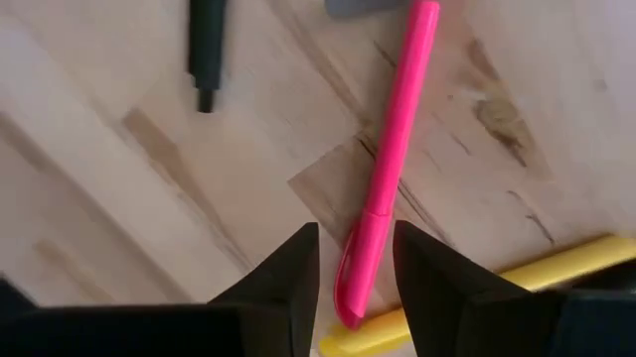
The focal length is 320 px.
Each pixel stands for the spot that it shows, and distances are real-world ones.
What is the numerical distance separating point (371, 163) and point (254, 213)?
0.186ft

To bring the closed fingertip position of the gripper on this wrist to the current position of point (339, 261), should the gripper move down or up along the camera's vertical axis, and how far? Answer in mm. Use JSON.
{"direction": "down", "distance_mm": 19}

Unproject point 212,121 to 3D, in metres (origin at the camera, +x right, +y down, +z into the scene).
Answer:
(-0.045, -0.024, 0.131)

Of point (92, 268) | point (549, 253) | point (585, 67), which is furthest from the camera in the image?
point (92, 268)

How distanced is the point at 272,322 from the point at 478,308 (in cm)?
3.5

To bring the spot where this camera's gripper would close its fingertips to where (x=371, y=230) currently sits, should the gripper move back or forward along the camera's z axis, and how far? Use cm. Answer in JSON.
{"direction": "forward", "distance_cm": 2.1}

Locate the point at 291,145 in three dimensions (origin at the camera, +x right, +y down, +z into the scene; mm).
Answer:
(-13, -14, 130)

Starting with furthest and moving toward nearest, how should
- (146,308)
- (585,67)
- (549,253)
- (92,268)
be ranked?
(92,268), (549,253), (585,67), (146,308)

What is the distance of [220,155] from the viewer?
0.447ft

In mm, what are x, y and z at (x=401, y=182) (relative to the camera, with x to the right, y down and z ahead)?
(31, 1, 128)

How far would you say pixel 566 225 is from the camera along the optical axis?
0.124 meters

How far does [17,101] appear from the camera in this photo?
0.142m

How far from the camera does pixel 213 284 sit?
0.539 ft

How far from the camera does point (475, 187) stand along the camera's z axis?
0.124 m

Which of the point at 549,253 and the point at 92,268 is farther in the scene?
the point at 92,268

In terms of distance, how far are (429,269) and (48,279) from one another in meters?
0.217

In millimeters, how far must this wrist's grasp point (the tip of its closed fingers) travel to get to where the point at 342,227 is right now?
31

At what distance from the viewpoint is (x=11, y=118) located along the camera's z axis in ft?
0.478

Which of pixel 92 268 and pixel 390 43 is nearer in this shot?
pixel 390 43

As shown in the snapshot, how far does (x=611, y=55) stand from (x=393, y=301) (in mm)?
124

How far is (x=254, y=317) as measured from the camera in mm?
37

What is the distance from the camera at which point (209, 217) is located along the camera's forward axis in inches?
5.87

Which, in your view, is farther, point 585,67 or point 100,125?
point 100,125

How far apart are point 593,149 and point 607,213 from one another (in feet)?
0.090

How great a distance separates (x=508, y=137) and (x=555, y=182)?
2.6 centimetres

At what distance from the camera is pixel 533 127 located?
0.113 meters

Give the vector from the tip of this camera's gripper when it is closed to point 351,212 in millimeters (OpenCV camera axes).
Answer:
(1, -4, 28)
